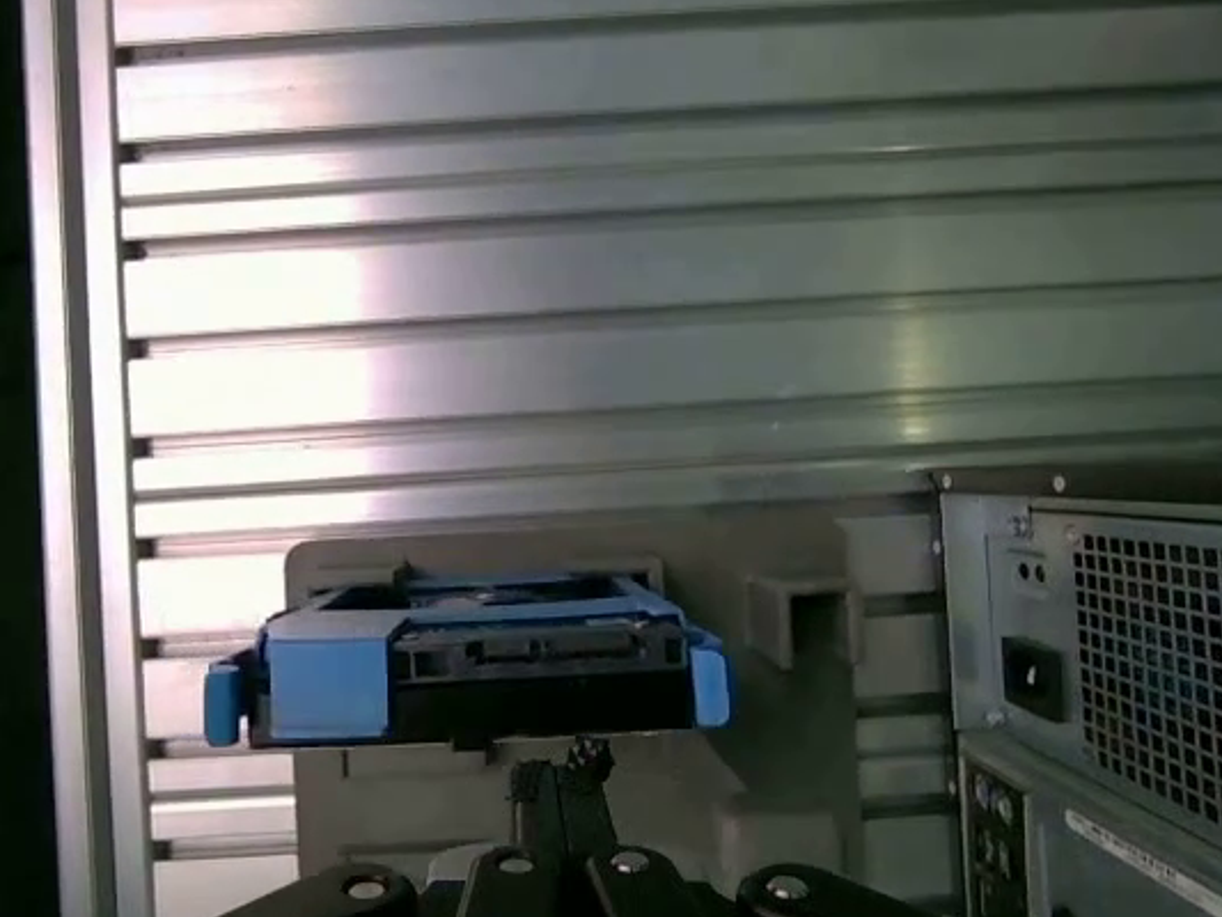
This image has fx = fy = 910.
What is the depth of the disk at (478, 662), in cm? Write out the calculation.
True size ~ 11.1 cm
Edges: (207, 671), (725, 655)
Size in pixels = sqrt((725 - 207)**2 + (671 - 655)**2) = 518 px
Distance from the camera = focal length * true size / size in pixels = 910 * 11.1 / 518 = 19.5 cm
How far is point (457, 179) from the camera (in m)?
0.361
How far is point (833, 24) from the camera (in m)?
0.360
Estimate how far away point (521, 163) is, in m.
0.361
